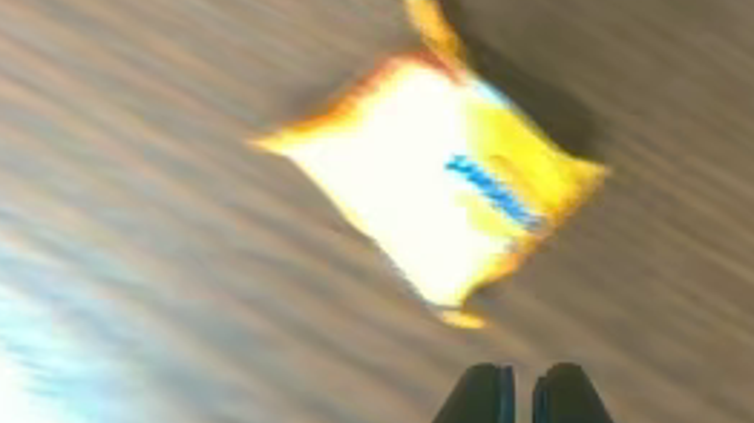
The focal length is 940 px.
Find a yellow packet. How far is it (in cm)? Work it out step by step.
Position in the image: (444, 176)
Edge pixels: (349, 92), (530, 248)
Size in pixels = sqrt((530 - 349)^2 + (248 - 92)^2) = 239 px
True size: about 6.3 cm
Distance from the camera = focal length * true size / size in pixels = 940 * 6.3 / 239 = 24.8 cm
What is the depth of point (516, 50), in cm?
27.9
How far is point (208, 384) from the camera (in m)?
0.248
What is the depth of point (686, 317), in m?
0.285
